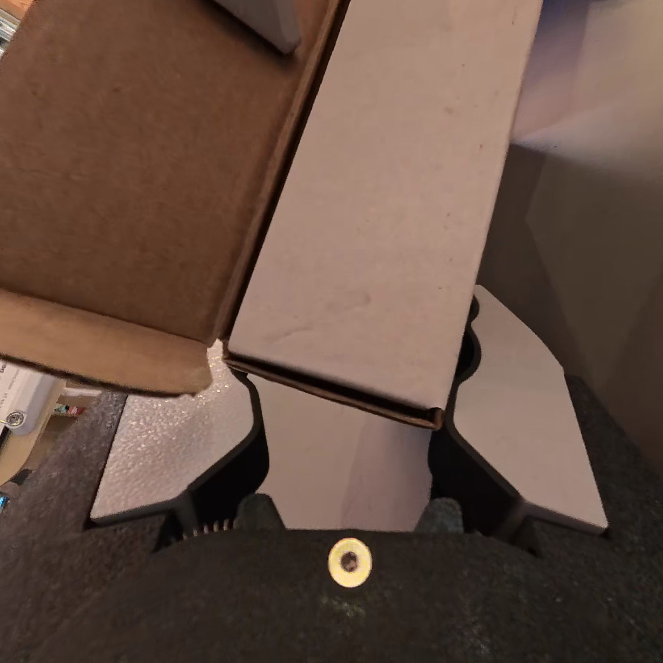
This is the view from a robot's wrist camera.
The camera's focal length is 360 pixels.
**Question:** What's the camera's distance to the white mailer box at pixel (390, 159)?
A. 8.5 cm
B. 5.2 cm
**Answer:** A.

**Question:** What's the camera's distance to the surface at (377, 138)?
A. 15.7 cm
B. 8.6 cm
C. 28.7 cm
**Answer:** B.

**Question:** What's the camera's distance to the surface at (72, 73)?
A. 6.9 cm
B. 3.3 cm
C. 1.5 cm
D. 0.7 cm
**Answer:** A.

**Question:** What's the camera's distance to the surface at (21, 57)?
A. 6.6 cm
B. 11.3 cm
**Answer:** A.

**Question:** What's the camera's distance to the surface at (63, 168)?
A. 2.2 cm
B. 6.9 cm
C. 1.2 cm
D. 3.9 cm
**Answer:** B.

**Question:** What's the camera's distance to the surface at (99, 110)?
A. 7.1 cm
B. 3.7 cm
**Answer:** A.

